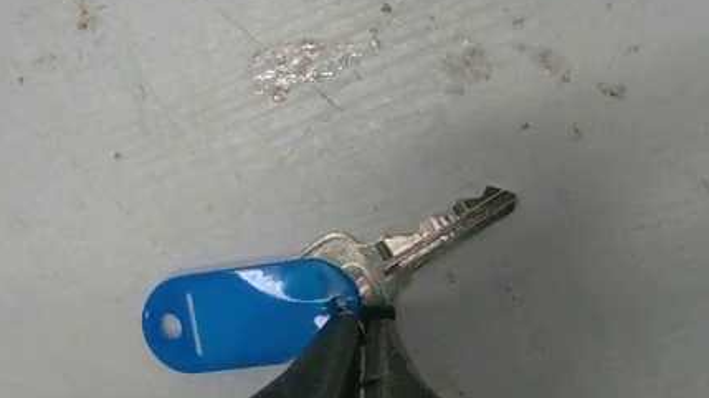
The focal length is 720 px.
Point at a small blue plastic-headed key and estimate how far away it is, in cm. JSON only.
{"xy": [230, 319], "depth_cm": 15.6}
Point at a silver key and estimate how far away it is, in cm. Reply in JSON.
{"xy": [380, 265], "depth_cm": 15.4}
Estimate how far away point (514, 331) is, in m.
0.154
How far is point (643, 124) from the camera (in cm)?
14.4
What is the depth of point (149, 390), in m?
0.164
